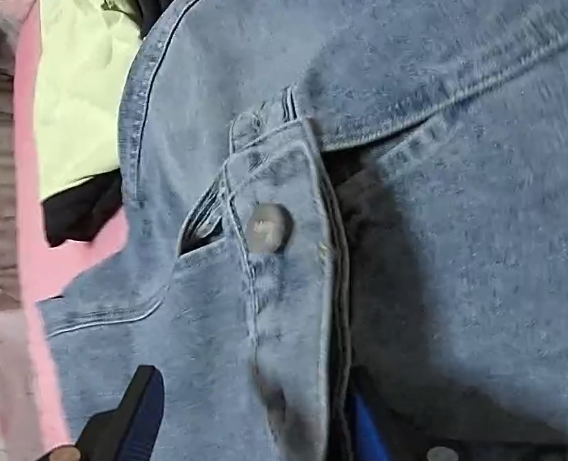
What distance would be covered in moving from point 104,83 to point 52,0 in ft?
0.676

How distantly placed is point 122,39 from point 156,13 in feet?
0.143

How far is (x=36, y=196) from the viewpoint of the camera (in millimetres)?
728

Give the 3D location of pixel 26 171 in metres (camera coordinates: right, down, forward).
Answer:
(-0.587, -0.148, 0.838)

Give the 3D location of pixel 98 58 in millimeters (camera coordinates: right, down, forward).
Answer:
(-153, -149, 312)

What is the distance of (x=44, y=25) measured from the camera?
0.412 m

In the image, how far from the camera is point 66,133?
360 mm

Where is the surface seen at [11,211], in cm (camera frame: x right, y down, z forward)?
(-123.2, -10.9, 163.5)

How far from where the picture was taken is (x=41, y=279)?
703 millimetres

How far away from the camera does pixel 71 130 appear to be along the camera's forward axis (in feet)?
1.153

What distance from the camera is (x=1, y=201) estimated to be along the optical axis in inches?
63.51

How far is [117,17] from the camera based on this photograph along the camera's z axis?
0.887 feet

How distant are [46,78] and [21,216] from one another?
0.629 metres

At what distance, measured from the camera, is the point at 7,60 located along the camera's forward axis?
146.5 cm

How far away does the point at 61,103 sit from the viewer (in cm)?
36.9
